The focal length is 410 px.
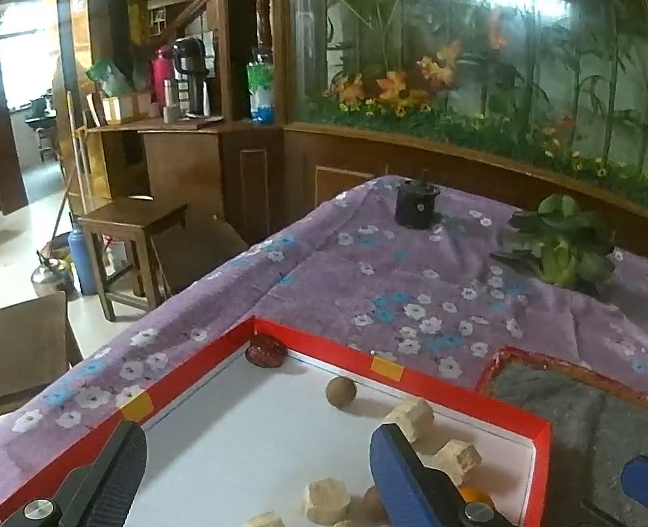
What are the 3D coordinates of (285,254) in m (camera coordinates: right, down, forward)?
(-0.046, -0.011, 0.495)

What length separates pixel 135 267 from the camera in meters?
1.69

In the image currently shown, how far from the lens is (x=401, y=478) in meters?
0.09

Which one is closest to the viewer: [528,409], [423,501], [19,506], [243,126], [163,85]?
[423,501]

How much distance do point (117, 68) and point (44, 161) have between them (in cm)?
277.7

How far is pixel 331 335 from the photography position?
379 mm

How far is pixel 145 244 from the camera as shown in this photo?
1290 millimetres

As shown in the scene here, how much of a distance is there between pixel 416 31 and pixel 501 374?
1332 mm

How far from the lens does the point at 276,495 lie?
213 millimetres

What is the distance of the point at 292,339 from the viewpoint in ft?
1.10

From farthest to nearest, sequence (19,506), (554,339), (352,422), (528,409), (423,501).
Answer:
(554,339) > (528,409) > (352,422) > (19,506) > (423,501)

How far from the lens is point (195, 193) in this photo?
164.1 centimetres

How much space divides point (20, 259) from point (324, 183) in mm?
1940

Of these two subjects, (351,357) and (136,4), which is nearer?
(351,357)

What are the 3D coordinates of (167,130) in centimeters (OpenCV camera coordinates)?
(-60.9, -56.2, 152.2)

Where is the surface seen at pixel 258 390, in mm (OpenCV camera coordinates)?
(-49, 96, 296)

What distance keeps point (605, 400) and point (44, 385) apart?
86.0cm

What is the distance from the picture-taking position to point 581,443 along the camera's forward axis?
26.3 cm

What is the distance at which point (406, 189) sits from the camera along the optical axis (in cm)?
60.9

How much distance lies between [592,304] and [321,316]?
35.7 cm

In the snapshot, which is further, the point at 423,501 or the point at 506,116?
the point at 506,116

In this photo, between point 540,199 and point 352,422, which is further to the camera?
point 540,199

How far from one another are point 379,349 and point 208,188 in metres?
1.40
